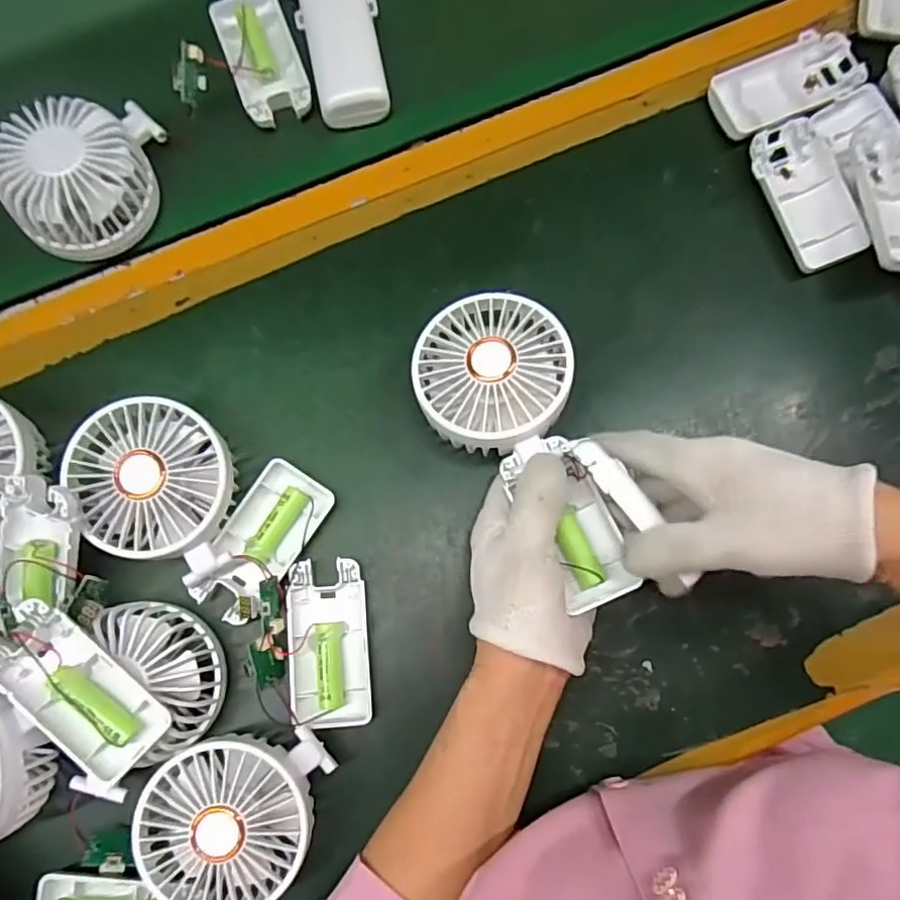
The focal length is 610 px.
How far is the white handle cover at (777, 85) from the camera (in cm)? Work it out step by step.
Edges: (714, 117), (851, 51)
Actual size ≈ 10.0 cm
Size in pixels = sqrt((851 - 714)^2 + (117 - 51)^2) = 152 px
Depth = focal length * actual size / size in pixels = 610 * 10.0 / 152 = 40.1 cm
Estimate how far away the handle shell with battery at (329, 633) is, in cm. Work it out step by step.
Edges: (338, 557), (348, 728)
Actual size ≈ 10.0 cm
Size in pixels = sqrt((348 - 338)^2 + (728 - 557)^2) = 171 px
Depth = focal length * actual size / size in pixels = 610 * 10.0 / 171 = 35.7 cm
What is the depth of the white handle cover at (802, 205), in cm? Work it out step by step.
Edges: (776, 128), (839, 263)
Actual size ≈ 9.5 cm
Size in pixels = sqrt((839 - 776)^2 + (263 - 128)^2) = 149 px
Depth = focal length * actual size / size in pixels = 610 * 9.5 / 149 = 38.9 cm
